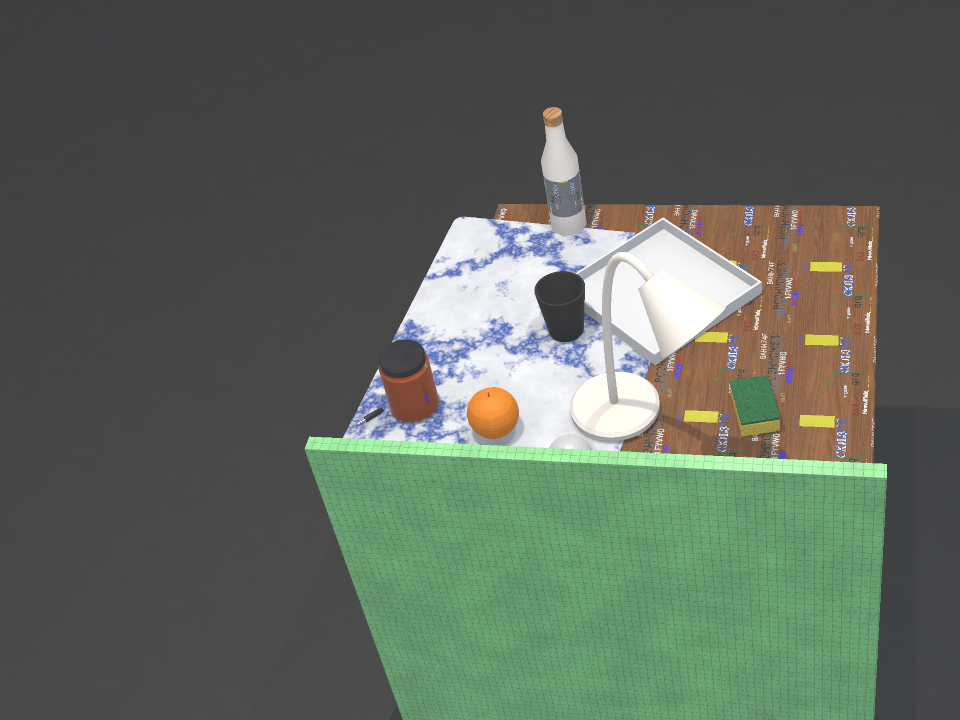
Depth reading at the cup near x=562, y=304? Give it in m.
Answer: About 2.2 m
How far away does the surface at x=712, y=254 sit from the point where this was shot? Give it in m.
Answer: About 2.4 m
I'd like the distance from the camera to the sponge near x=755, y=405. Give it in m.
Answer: About 2.1 m
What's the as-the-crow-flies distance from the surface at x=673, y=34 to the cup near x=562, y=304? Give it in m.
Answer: About 2.0 m
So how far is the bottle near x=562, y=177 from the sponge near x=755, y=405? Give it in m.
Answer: About 0.5 m
